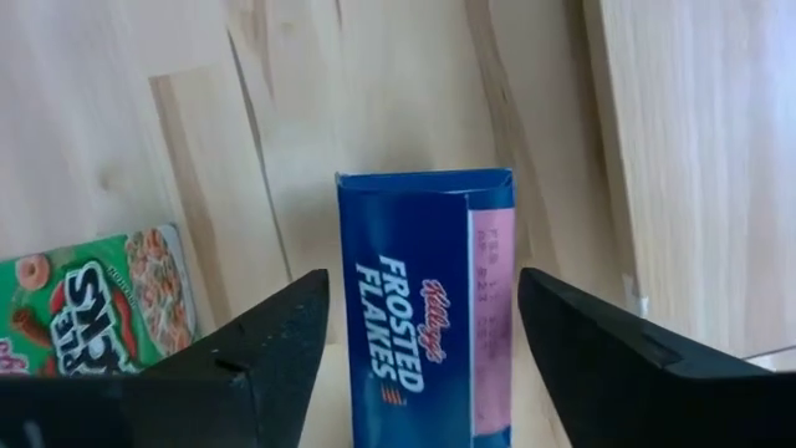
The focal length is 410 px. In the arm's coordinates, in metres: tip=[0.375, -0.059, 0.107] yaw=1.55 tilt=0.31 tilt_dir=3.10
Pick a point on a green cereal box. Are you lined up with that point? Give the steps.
Green cereal box: pixel (97, 315)
Going straight down, the gripper lands at: (437, 291)
Offset right in the image ≈ -0.116 m
Offset up in the image ≈ -0.015 m
Image right, in the arm's axes = (cos(yaw), sin(yaw)) = (cos(1.55), sin(1.55)) = (0.021, 1.000)
Image up, in the arm's axes = (-sin(yaw), cos(yaw)) = (-1.000, 0.021)
Move = offset right · image right + offset up · image up = -0.116 · (0.021, 1.000) + (-0.015) · (-1.000, 0.021) = (0.013, -0.116) m
Target = tip + move = (0.375, -0.059) + (0.013, -0.116) = (0.388, -0.175) m
Distance to move = √(0.013² + (-0.116)²) = 0.117 m
Lined up (within 0.02 m)? 0.117 ≥ 0.02, so no
